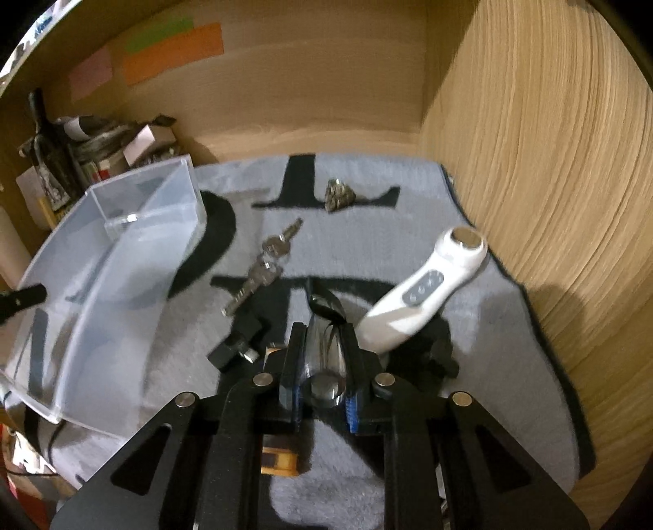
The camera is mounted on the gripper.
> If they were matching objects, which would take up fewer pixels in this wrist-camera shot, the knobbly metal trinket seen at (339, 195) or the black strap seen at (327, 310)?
the knobbly metal trinket
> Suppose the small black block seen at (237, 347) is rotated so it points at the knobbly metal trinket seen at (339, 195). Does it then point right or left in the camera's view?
right
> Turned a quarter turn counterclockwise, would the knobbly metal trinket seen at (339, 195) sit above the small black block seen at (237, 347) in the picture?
yes
